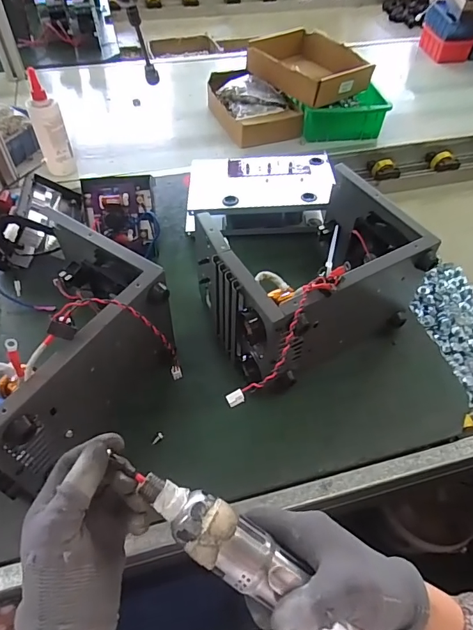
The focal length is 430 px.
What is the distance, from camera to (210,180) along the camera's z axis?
0.69 metres

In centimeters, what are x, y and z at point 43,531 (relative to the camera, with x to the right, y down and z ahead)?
(-12.7, 14.3, 28.1)

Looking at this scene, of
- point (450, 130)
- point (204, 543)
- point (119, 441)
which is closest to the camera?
point (204, 543)

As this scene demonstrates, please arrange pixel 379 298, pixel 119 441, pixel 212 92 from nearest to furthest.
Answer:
pixel 119 441
pixel 379 298
pixel 212 92

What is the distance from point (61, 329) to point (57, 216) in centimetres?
17.9

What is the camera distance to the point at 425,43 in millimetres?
1148

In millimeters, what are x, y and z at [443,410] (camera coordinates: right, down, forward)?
(254, 117, 521)

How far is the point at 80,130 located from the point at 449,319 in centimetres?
119.2

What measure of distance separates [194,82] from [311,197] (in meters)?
0.82

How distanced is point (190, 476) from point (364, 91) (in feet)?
2.86

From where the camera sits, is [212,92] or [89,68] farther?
[89,68]

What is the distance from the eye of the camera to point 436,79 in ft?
3.86

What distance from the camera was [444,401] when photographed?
0.53 meters

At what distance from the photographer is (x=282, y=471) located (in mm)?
477

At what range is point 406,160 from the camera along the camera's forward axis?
901 millimetres

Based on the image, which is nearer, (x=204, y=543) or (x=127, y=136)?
(x=204, y=543)

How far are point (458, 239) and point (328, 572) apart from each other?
0.78 metres

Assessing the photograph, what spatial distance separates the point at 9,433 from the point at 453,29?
1307 mm

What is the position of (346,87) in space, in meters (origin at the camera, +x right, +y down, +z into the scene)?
(0.219, -0.451, 0.846)

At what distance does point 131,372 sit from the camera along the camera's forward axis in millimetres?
504

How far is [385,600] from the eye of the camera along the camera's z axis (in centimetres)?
27.5

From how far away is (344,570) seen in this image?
283mm
